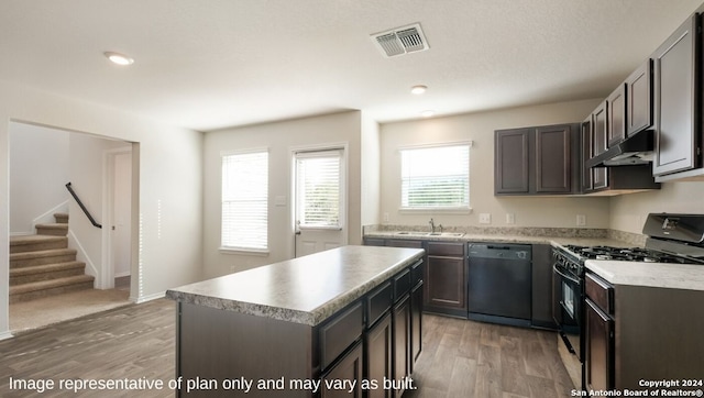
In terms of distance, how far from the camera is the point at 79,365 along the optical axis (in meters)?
2.64

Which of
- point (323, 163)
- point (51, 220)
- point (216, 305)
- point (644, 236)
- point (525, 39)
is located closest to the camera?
point (216, 305)

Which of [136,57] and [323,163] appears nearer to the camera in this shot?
[136,57]

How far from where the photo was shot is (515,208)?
4074 mm

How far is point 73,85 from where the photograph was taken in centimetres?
329

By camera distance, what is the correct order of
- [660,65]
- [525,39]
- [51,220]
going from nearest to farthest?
[660,65], [525,39], [51,220]

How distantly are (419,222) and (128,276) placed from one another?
209 inches

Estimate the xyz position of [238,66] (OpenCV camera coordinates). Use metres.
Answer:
(-1.02, -1.19, 2.89)

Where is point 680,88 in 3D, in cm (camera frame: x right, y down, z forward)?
(172, -58, 168)

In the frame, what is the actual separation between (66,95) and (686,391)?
5.56m

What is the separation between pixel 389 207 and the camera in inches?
187

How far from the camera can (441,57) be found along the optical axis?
107 inches

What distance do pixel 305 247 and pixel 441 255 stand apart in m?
1.87

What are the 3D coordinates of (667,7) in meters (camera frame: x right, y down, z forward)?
(1.99, -1.21, 2.02)

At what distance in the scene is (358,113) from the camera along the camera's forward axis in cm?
419

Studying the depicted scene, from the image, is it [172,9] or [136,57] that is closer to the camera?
[172,9]

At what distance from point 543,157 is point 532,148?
0.15 metres

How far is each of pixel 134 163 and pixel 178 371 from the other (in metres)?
3.98

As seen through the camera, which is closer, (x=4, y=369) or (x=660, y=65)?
(x=660, y=65)

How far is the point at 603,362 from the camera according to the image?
68.1 inches

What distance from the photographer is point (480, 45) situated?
8.23 ft

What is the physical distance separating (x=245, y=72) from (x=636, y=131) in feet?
10.2

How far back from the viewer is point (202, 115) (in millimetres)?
4449
